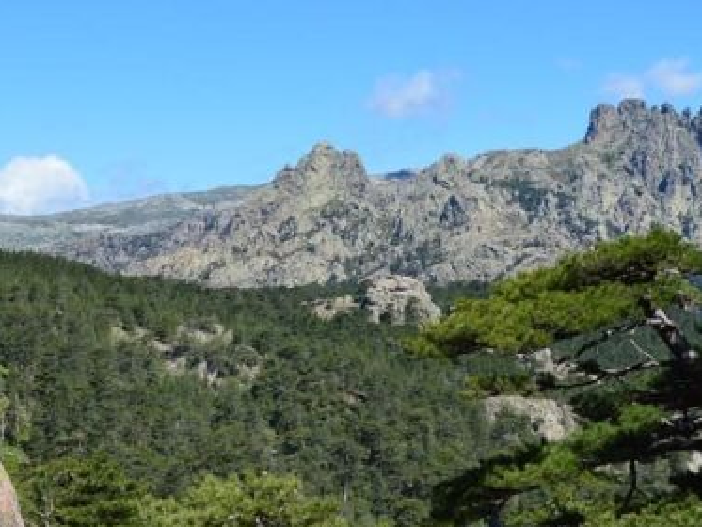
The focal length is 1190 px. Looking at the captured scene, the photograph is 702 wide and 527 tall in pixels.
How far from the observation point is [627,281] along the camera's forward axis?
15.7m

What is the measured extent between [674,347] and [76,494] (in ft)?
85.9

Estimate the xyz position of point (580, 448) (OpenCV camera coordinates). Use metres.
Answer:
(2.89, 2.34, 15.48)

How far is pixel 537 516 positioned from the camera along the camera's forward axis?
16.5 m

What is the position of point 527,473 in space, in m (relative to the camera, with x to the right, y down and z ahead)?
(2.20, 2.63, 15.29)

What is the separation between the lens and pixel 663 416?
15.7m

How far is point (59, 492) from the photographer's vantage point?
38.5m

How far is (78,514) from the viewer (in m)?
36.9

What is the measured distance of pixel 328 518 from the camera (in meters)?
30.7

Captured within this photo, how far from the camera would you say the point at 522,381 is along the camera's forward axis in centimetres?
1524

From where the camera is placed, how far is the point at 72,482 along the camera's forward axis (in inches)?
1505

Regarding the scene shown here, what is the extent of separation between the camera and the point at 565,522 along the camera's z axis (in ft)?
56.2

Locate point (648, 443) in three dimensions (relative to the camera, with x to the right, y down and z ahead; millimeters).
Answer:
(3807, 2307, 15798)
